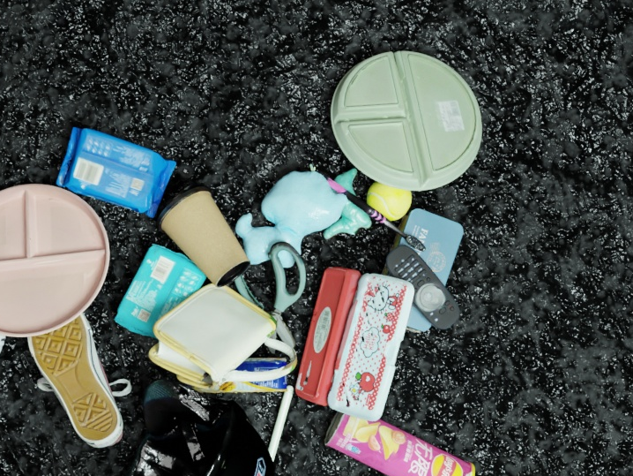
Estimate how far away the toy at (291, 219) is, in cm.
118.8
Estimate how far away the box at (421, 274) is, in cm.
119.2
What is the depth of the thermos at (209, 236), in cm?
114.8
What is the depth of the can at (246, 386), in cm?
116.5
